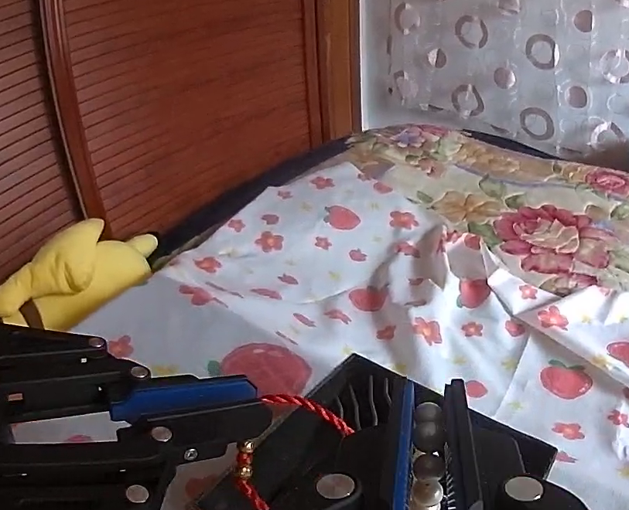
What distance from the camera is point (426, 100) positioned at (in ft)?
6.978

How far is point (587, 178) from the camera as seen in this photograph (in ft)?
3.620

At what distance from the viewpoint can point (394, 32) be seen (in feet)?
6.755

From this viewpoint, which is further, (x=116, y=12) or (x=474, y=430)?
(x=116, y=12)

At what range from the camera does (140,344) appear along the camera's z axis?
39.3cm

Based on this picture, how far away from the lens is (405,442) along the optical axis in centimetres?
9.2

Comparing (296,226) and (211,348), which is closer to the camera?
(211,348)

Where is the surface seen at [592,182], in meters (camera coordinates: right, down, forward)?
(0.711, -0.199, 1.080)

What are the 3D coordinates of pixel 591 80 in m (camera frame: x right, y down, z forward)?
(1.063, -0.724, 1.578)

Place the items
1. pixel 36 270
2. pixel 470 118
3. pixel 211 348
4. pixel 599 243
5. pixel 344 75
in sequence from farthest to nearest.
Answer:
pixel 344 75
pixel 470 118
pixel 599 243
pixel 36 270
pixel 211 348

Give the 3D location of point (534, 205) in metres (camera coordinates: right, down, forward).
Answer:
(0.519, -0.123, 1.049)

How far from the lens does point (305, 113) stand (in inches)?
51.63

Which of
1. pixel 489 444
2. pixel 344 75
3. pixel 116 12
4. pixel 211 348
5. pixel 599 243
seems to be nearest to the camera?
pixel 489 444

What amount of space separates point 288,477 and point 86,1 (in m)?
0.876

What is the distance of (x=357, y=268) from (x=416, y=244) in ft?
0.481

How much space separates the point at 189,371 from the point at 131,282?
1.267 feet

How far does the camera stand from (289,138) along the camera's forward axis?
130.0cm

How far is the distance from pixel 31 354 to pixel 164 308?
267 mm

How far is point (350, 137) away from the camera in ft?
4.480

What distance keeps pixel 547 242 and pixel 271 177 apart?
0.662 meters

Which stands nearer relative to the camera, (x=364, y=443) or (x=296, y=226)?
(x=364, y=443)

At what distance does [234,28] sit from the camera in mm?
1029

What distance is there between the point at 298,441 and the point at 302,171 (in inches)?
38.49
